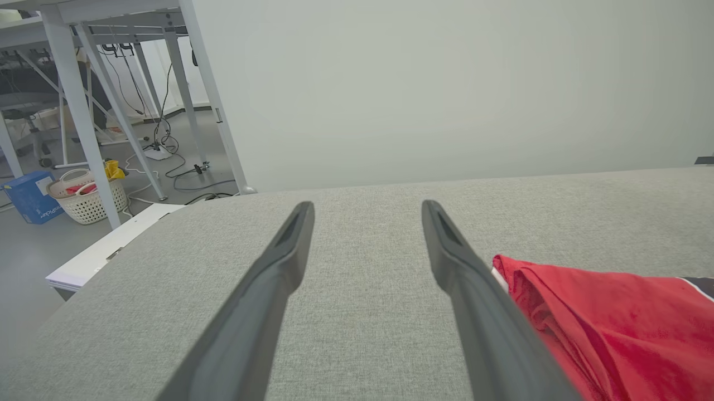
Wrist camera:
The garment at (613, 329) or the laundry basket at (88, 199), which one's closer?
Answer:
the garment
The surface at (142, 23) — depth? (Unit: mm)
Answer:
1111mm
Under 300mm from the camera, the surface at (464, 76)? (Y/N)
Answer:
N
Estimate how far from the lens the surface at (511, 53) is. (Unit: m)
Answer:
0.540m
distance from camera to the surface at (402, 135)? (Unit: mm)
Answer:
643mm
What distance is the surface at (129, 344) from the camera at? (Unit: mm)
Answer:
230mm
